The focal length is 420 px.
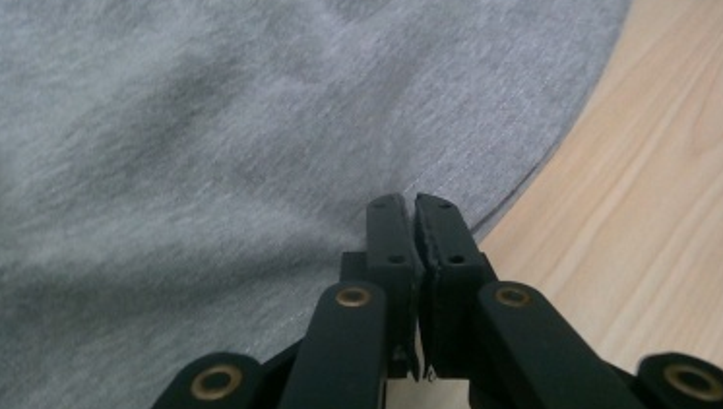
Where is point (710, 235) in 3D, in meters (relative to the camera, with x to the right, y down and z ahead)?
(0.119, 0.011, 0.141)

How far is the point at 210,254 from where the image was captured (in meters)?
0.090

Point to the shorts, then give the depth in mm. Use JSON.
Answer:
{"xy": [198, 117], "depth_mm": 105}

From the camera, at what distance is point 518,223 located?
0.416 ft

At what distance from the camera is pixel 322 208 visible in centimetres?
10.1

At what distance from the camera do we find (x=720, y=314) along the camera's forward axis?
0.430 ft

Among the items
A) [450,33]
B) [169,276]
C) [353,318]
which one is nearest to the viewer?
[353,318]

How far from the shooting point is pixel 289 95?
114mm

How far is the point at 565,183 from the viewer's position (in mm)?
137

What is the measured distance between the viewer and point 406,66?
0.132 metres

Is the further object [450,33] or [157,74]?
[450,33]

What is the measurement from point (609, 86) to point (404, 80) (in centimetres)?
8.4

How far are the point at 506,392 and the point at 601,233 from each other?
0.300 feet

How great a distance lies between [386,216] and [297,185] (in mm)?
24

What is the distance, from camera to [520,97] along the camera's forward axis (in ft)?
0.447

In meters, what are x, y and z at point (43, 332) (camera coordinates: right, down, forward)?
(-0.062, 0.025, 0.083)

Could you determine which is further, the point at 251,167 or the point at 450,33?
the point at 450,33
